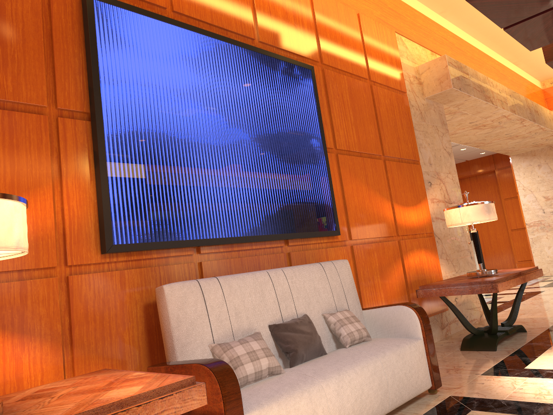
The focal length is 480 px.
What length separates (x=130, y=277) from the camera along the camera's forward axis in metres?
2.53

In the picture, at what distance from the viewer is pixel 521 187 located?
10.8 meters

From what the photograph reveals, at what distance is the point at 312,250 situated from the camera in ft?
12.0

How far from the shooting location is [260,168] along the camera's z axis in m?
3.35

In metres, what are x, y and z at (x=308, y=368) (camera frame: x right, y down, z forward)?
(0.17, 0.95, 2.51)

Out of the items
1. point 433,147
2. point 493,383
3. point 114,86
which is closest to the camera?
point 114,86

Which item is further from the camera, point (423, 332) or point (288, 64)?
point (288, 64)

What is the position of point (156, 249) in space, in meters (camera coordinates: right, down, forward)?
(-0.66, 0.33, 2.61)

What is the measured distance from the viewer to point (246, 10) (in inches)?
145

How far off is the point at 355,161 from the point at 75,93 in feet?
8.39

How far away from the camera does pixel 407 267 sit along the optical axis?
15.2ft

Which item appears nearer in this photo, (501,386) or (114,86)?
(114,86)

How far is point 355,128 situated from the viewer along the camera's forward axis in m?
4.47

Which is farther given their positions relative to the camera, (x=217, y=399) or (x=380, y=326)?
(x=380, y=326)

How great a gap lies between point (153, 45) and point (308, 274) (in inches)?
68.4

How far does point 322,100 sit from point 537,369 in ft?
8.59

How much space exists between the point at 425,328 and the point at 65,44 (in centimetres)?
275

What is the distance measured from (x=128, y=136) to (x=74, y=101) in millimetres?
324

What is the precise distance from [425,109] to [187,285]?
431cm

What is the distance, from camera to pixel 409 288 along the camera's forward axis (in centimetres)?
456

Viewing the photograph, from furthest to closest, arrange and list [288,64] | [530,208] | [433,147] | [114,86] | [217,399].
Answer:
[530,208], [433,147], [288,64], [114,86], [217,399]

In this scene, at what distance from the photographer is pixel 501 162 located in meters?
12.4

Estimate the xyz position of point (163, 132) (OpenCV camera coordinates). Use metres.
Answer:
(-0.66, -0.33, 2.82)
